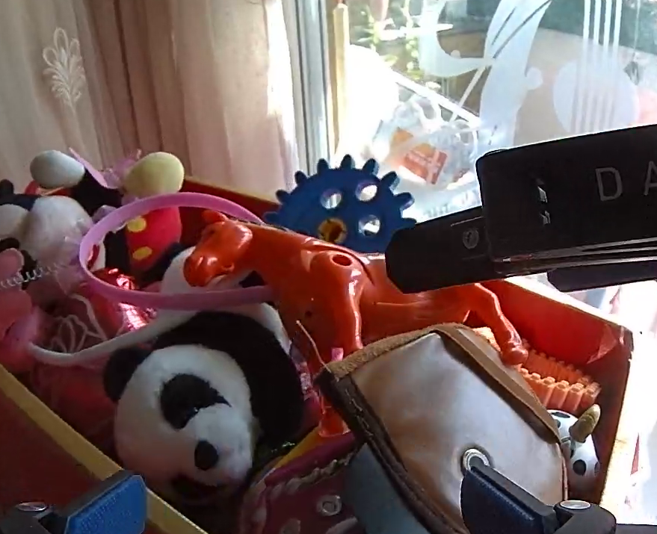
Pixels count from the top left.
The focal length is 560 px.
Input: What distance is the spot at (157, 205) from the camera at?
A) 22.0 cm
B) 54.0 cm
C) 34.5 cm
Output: C
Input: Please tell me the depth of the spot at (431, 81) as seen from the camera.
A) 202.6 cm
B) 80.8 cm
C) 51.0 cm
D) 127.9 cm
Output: B
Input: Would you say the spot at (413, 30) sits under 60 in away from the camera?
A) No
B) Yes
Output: B
